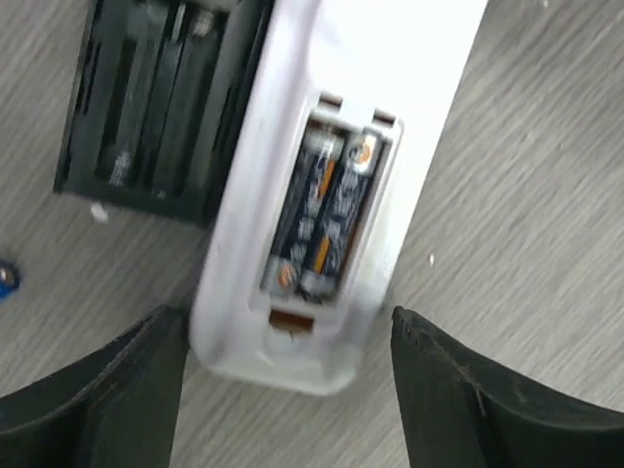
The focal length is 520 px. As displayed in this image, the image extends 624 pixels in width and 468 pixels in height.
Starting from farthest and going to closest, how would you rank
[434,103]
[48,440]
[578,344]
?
1. [578,344]
2. [434,103]
3. [48,440]

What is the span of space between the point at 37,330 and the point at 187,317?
4.3 centimetres

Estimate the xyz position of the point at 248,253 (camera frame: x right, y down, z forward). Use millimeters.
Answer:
(-16, 5, 128)

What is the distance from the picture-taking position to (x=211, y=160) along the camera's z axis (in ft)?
0.44

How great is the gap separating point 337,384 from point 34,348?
88 mm

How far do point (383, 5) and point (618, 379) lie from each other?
0.14 m

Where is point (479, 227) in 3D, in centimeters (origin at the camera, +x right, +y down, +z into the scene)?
(5.0, -0.2, 15.6)

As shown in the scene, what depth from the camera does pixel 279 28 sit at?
0.398 feet

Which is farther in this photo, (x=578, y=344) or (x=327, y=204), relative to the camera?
(x=578, y=344)

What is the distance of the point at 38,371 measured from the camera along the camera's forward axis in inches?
5.86

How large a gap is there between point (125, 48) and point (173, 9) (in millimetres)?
14

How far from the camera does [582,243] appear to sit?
0.530 feet

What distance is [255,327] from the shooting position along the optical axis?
132 millimetres

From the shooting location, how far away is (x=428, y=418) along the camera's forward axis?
0.11m

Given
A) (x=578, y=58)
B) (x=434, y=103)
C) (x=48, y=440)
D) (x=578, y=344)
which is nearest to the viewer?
(x=48, y=440)

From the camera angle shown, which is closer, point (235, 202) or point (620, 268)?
point (235, 202)

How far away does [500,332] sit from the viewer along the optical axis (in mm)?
165

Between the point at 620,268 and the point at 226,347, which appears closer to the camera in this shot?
the point at 226,347

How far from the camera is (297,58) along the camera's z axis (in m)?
0.12

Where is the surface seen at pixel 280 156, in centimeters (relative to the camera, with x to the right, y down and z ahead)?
(-0.8, -1.8, 12.4)

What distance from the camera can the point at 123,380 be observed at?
93 millimetres

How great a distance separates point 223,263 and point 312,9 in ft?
0.21

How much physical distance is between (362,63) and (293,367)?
0.256ft
